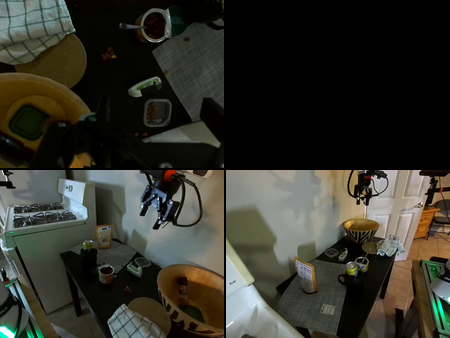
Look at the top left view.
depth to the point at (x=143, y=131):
22 inches
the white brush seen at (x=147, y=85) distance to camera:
20 inches
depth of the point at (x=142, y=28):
17 inches
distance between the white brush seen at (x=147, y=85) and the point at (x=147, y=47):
4 inches
